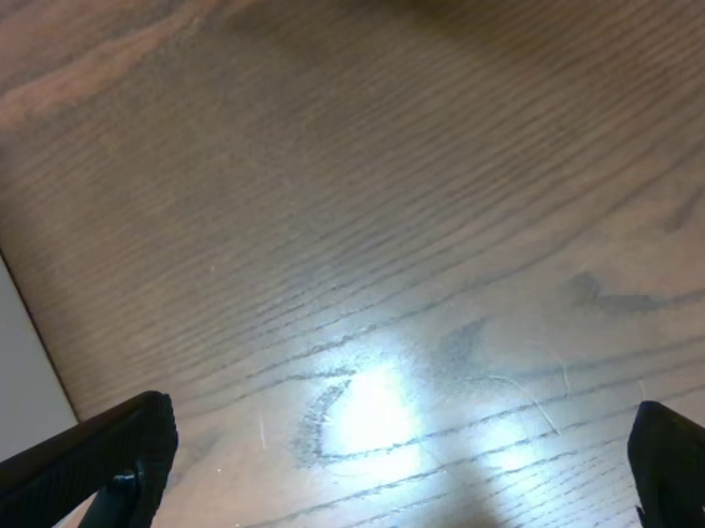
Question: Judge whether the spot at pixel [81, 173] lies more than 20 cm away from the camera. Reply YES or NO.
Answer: YES

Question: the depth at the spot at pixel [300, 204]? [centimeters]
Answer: 23.5 cm

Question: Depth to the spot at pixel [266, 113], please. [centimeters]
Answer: 22.6 cm

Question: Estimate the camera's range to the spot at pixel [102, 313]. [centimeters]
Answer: 26.2 cm

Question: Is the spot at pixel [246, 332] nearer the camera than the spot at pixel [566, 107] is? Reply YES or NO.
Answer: NO

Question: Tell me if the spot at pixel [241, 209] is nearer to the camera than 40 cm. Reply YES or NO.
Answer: YES

